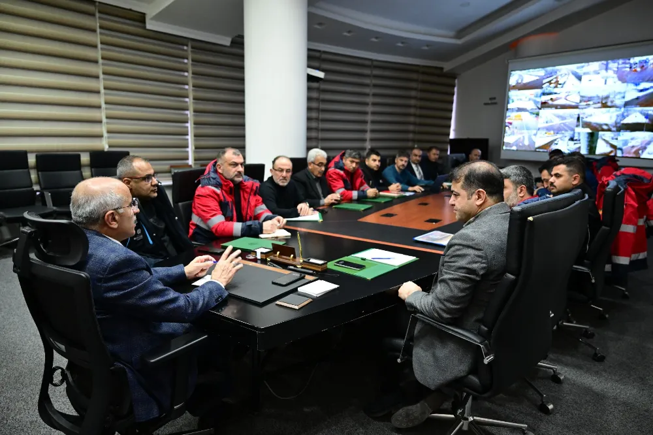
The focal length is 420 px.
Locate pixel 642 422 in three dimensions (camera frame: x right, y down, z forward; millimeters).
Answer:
(1679, 1086, 2246)

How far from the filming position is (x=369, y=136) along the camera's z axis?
29.8ft

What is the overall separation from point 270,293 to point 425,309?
64 cm

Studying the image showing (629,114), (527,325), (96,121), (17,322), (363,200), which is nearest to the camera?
(527,325)

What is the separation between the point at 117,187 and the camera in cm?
154

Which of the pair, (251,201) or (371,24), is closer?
(251,201)

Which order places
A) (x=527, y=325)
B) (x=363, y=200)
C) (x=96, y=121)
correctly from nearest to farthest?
(x=527, y=325), (x=363, y=200), (x=96, y=121)

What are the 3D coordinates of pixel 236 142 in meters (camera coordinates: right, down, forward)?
(-1.54, -1.29, 7.22)

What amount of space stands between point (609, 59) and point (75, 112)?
8528 millimetres

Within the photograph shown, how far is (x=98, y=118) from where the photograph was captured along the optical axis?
18.2 ft

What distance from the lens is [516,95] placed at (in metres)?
8.90

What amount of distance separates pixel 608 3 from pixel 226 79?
6802 millimetres

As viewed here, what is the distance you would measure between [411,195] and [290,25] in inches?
96.5

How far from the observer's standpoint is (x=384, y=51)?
885cm

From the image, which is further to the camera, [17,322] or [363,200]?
[363,200]

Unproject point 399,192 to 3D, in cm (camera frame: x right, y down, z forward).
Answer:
(93, -32, 536)

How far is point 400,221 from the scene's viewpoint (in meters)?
3.47

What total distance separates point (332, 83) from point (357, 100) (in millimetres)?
696

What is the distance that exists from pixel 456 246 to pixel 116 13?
572cm

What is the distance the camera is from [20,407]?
225cm

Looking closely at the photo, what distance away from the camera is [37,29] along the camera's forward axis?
4.87m

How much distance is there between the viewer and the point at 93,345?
4.31 ft
